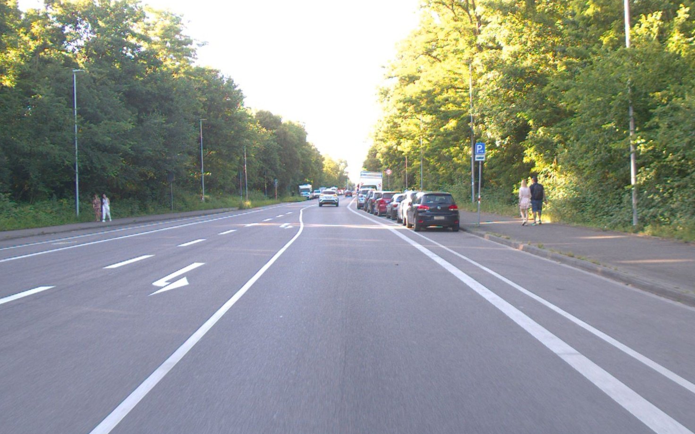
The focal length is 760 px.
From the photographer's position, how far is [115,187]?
55847 millimetres

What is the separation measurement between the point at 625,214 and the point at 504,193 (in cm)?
2104

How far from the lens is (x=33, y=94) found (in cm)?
5077

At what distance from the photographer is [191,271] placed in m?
14.5

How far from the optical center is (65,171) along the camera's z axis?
4670cm

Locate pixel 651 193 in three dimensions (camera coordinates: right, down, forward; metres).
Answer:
(9.37, -0.70, 23.28)

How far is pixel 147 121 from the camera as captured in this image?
52.4m

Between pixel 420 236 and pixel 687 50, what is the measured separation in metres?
9.79

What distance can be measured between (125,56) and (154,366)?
53206 millimetres

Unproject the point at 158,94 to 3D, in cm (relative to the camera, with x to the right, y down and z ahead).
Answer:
(-1341, -833, 5409)

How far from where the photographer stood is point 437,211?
28953 mm

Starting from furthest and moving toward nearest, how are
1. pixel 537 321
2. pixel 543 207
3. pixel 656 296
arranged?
pixel 543 207 → pixel 656 296 → pixel 537 321

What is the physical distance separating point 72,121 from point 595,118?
31.0 meters

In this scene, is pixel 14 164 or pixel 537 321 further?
pixel 14 164

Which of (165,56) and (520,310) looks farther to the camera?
(165,56)

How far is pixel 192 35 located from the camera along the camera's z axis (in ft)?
248

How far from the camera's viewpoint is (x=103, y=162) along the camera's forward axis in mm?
47421

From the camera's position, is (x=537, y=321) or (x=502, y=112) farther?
(x=502, y=112)

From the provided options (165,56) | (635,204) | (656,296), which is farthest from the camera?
(165,56)

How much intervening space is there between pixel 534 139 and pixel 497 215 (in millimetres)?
3990

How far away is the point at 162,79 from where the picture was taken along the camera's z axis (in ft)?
185

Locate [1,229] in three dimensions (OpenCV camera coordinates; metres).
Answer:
(-16.26, 0.53, 36.24)

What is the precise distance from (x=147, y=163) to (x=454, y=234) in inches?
1388
